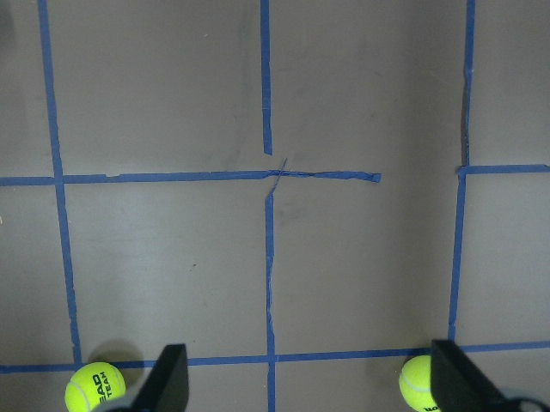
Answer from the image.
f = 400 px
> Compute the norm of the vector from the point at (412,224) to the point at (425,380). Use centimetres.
19.2 centimetres
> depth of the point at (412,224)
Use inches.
19.5 inches
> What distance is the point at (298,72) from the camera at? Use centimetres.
46.0 centimetres
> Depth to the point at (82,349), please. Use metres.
0.498 metres
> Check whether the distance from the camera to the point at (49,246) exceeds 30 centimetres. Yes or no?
yes
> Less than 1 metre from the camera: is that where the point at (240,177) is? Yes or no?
yes
